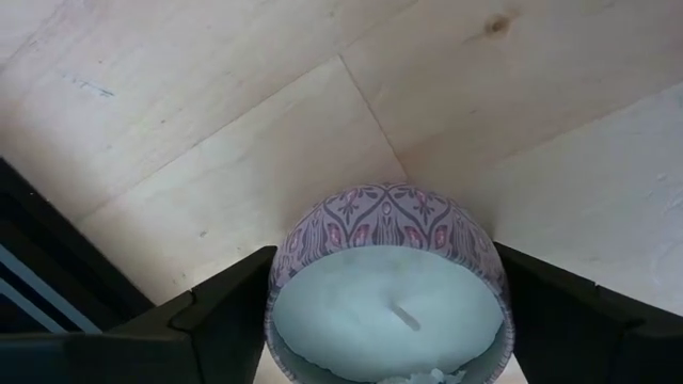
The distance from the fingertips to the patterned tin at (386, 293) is 0.9in.
